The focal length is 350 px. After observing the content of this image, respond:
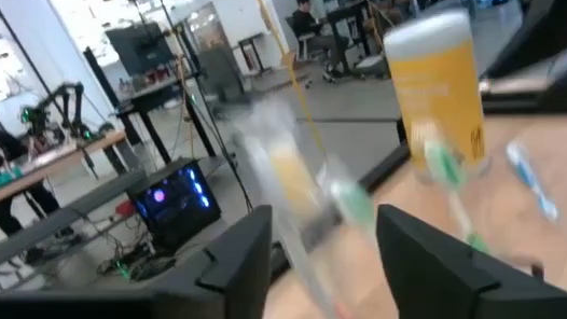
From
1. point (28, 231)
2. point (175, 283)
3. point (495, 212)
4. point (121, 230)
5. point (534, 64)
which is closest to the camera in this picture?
point (175, 283)

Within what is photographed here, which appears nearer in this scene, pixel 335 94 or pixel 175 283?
pixel 175 283

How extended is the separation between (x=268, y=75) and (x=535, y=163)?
5.33 meters

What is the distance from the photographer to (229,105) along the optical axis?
3.73 meters

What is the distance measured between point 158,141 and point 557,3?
3.04 meters

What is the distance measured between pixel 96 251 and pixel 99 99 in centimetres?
169.3

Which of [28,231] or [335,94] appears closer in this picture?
[28,231]

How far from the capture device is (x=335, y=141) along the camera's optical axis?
3098mm

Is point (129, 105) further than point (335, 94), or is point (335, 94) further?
point (335, 94)

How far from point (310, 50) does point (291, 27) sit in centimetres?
45.9

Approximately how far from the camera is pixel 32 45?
3667mm

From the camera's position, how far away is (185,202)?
96.71 inches

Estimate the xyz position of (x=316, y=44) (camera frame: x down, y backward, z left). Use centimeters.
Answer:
(-165.4, -500.2, -47.6)

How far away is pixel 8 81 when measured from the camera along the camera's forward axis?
325.4 cm

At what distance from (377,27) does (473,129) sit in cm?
456.1

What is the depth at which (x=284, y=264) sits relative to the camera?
1.437ft

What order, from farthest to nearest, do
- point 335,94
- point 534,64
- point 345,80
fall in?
1. point 345,80
2. point 335,94
3. point 534,64

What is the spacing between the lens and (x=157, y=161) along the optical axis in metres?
3.04

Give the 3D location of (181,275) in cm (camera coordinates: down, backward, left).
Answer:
(2.1, -6.4, 1.9)

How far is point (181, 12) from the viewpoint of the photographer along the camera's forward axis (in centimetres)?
524.4

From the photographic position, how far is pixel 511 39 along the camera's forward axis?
0.741 ft

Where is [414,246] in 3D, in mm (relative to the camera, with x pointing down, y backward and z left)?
(20, -79, -30)

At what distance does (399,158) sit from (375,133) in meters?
2.46
